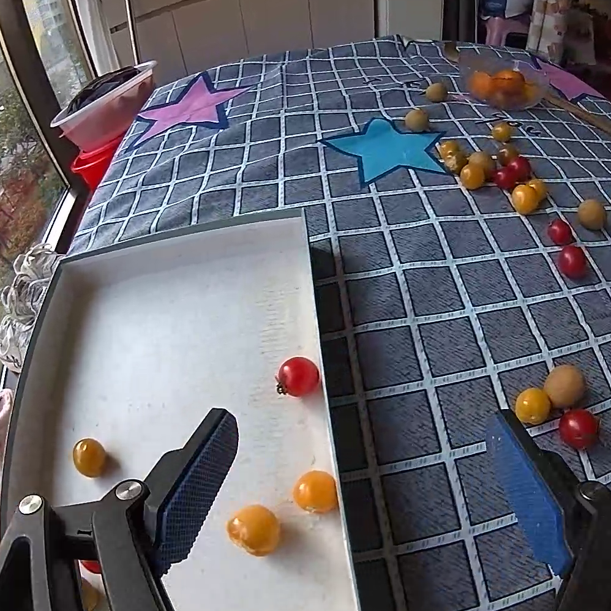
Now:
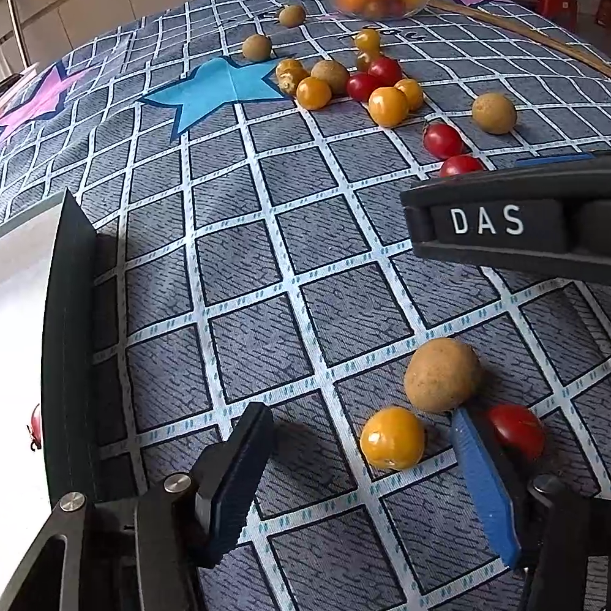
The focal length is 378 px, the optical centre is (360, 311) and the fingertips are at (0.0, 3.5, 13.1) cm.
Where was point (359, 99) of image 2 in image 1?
[501, 187]
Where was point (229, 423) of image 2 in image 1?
[434, 389]
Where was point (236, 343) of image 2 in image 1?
[437, 342]
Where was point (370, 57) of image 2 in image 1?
[509, 153]
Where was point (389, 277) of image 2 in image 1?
[527, 317]
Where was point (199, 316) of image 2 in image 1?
[411, 321]
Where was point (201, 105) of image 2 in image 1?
[379, 162]
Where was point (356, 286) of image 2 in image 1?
[509, 319]
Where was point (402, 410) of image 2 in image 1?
[540, 389]
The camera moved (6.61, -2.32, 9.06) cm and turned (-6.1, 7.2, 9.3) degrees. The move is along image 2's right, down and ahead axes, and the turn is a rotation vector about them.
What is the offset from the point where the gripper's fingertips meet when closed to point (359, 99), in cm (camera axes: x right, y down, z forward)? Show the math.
In image 1: (501, 187)
Lens distortion: too large to triangulate
Depth ≈ 21.4 cm
Right of the camera ≈ -0.1 cm
Down from the camera ≈ -13.5 cm
Offset = (right, down, depth) - fingertips = (-0.1, -13.5, 21.4) - (0.0, 3.5, 13.1) = (-0.1, -17.0, 8.3) cm
Would closing now pinch that exact spot? no
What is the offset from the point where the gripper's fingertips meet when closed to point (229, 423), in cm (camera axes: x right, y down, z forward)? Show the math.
In image 1: (434, 389)
Lens distortion: noticeable, but triangulation still works here
Corrected for the turn = (434, 389) rotated by (6.1, -7.2, -9.3) degrees = (393, 338)
Shift in x = 393 - 229 = 164 px
Pixels from centre = 393 - 360 = 33 px
Depth = (focal length * move right - pixels from centre * move ahead) / shift = (378 * 6.61 - 33 * 9.06) / 164 = (2498.58 - 298.98) / 164 = 2199.6 / 164 = 13.4 cm
Right of the camera ≈ -5.0 cm
Down from the camera ≈ 4.3 cm
Offset = (right, down, depth) - fingertips = (-5.0, 4.3, 13.4) - (0.0, 3.5, 13.1) = (-5.0, 0.8, 0.3) cm
Would closing now pinch that exact spot? maybe
